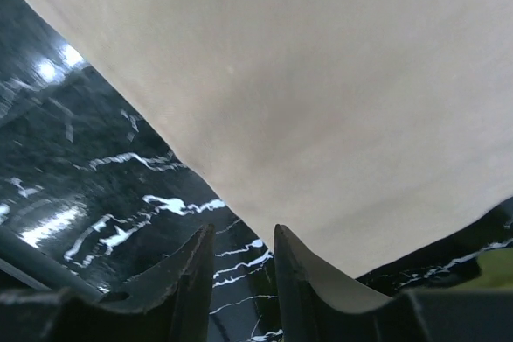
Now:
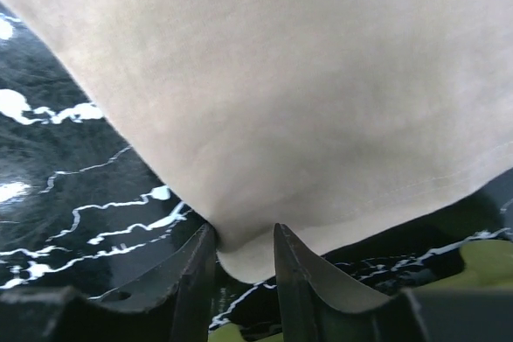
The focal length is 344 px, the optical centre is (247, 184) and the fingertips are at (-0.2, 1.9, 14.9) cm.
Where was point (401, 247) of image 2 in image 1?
[430, 260]
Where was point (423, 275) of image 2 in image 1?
[451, 279]
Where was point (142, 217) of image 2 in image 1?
[245, 259]
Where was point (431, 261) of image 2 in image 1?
[455, 268]
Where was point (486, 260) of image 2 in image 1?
[498, 264]
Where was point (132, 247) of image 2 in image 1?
[237, 277]
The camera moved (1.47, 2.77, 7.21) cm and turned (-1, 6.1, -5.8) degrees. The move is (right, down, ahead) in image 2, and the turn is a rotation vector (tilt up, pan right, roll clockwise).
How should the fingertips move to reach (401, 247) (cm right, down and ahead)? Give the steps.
Same point in image 1: (430, 260)
Lens distortion: small
Corrected for the turn = (430, 260) rotated by (1, -6.1, 5.8) degrees = (377, 266)
Disparity in x = 377 - 401 = -24 px
Pixels from centre = 377 - 247 = 130 px
Depth = (focal length · move right - pixels from centre · move ahead) / disparity = (344 · 1.47 - 130 · 7.21) / (-24) = (505.68 - 937.3) / (-24) = -431.62 / (-24) = 18.0 cm
Right of the camera = (x - centre x) · depth / focal length = (401 - 247) · 18.0 / 344 = 8.1 cm
Down from the camera = (y - centre y) · depth / focal length = (247 - 184) · 18.0 / 344 = 3.3 cm
From the fingertips = (right, down, depth) - fingertips = (8.1, 3.3, 18.0) - (-0.2, 1.9, 14.9) = (8.3, 1.4, 3.1) cm
Between the fingers? no
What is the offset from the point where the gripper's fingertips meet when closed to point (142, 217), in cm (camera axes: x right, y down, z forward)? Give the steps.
Same point in image 1: (245, 259)
Lens distortion: small
Corrected for the turn = (245, 259) rotated by (1, -6.1, 5.8) degrees = (201, 251)
Disparity in x = 201 - 142 = 59 px
Pixels from centre = 201 - 247 = -46 px
Depth = (focal length · move right - pixels from centre · move ahead) / disparity = (344 · 1.47 - (-46) · 7.21) / 59 = (505.68 - (-331.66)) / 59 = 837.34 / 59 = 14.2 cm
Right of the camera = (x - centre x) · depth / focal length = (142 - 247) · 14.2 / 344 = -4.3 cm
Down from the camera = (y - centre y) · depth / focal length = (217 - 184) · 14.2 / 344 = 1.4 cm
From the fingertips = (right, down, depth) - fingertips = (-4.3, 1.4, 14.2) - (-0.2, 1.9, 14.9) = (-4.1, -0.5, -0.7) cm
Between the fingers? maybe
